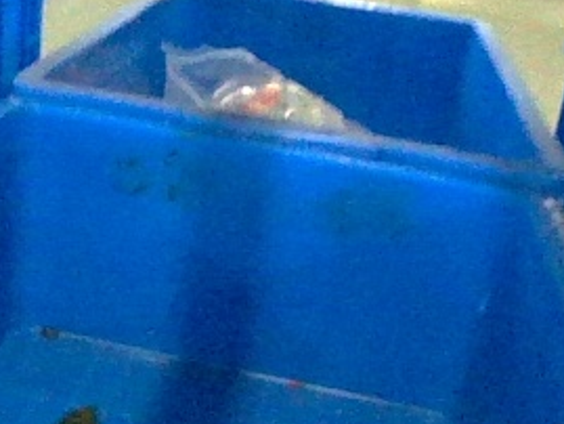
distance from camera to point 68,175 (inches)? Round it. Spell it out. Twenty inches
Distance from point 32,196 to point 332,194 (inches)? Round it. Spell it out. Seven inches
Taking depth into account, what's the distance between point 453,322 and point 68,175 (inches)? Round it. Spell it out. Ten inches
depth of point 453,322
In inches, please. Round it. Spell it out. Twenty inches
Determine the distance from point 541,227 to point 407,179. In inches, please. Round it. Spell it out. Three inches
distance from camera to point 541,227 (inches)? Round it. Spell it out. Eighteen inches
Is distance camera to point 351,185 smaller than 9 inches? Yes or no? No
